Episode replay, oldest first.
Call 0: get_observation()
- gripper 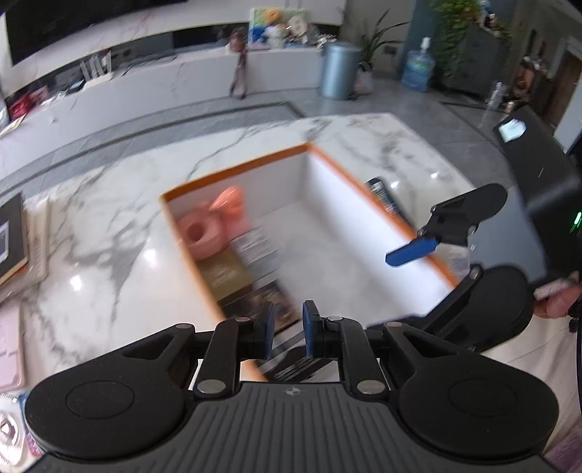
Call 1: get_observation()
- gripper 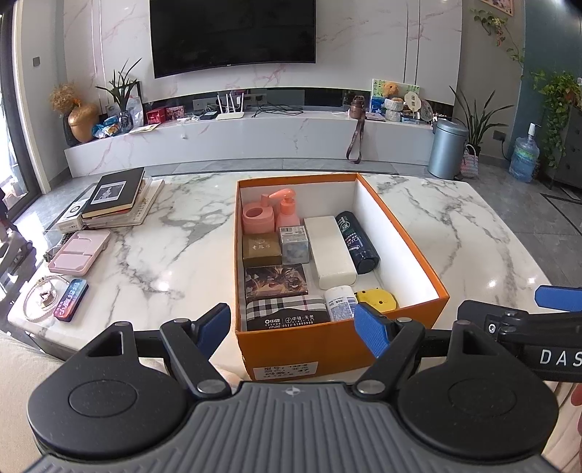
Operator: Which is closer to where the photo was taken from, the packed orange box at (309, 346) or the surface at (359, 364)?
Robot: the packed orange box at (309, 346)
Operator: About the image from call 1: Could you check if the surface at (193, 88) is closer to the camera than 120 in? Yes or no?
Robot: yes
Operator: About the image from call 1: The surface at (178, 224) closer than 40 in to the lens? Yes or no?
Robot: yes
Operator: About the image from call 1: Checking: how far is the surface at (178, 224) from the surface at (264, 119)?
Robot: 56.4 in
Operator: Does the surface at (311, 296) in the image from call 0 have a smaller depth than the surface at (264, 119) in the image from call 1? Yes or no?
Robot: yes
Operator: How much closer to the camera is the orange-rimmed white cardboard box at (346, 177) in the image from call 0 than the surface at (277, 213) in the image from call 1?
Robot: 5.3 in
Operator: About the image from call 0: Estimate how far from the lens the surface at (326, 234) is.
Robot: 16.6 in
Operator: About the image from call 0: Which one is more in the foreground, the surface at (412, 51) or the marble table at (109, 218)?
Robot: the marble table at (109, 218)
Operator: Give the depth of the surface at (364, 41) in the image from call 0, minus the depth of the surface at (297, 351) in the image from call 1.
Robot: 55.6 in
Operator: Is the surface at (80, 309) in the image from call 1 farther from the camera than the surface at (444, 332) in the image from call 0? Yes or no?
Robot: yes
